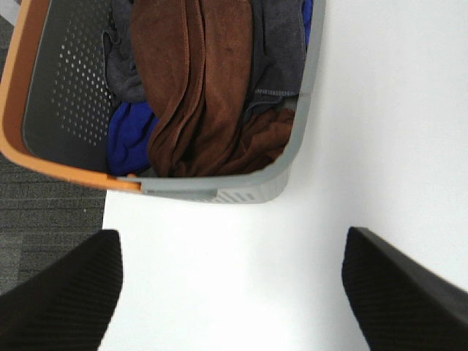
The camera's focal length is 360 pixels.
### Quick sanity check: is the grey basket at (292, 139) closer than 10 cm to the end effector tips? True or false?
False.

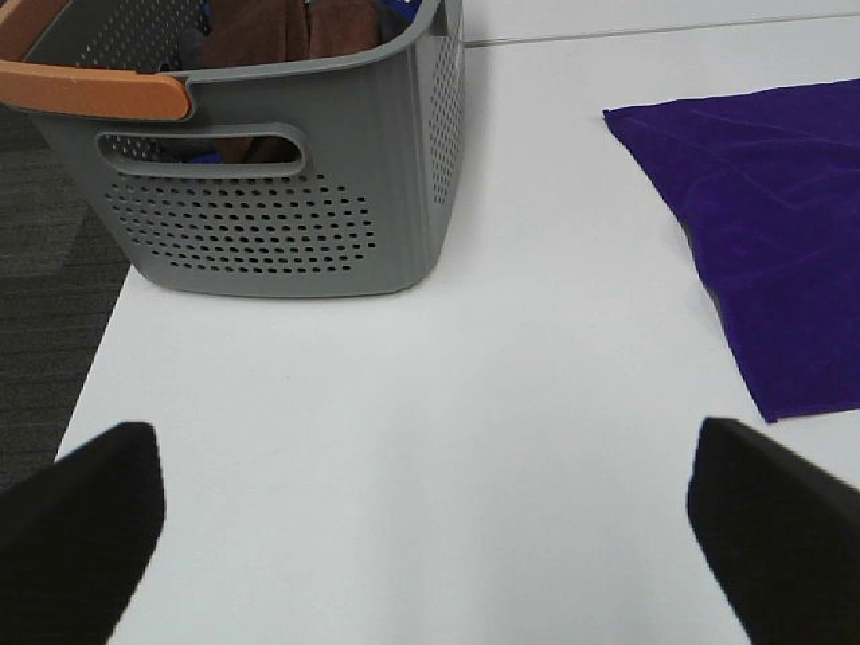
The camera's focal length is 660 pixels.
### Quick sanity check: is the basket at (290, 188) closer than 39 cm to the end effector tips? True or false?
True.

